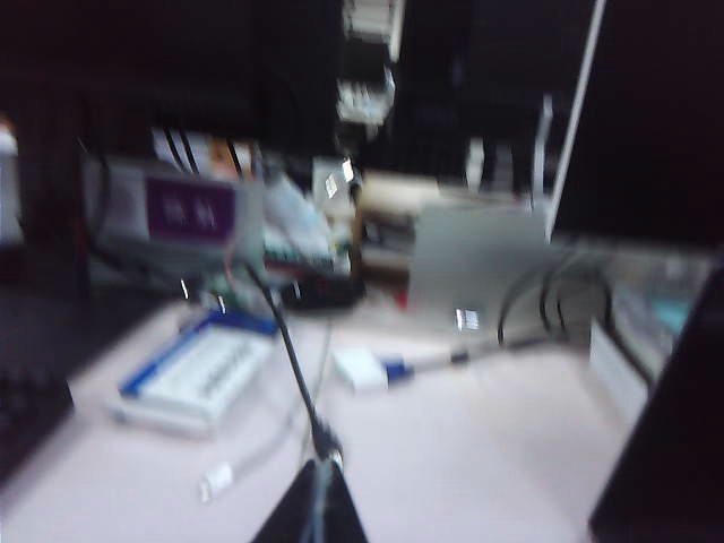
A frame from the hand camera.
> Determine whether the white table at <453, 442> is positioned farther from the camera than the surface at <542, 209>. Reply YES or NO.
NO
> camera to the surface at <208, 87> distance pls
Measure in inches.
It's about 21.3 in away.
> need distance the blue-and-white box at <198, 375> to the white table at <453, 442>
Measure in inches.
I get 9.6 in.
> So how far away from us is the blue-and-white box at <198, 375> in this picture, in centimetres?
It's roughly 48.4 cm from the lens.
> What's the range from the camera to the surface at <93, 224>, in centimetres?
Roughly 65.4 cm from the viewpoint.
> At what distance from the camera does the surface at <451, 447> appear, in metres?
0.465 m or so.
